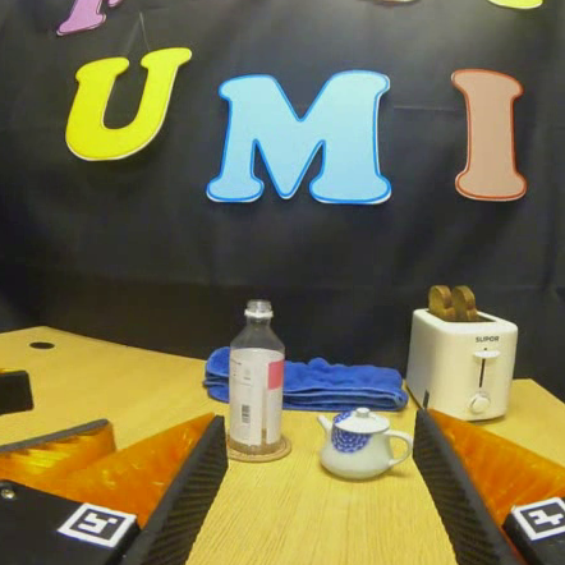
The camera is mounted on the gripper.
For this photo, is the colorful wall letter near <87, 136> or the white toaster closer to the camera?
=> the white toaster
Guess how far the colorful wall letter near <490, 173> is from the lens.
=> about 739 mm
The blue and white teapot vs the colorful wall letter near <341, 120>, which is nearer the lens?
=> the blue and white teapot
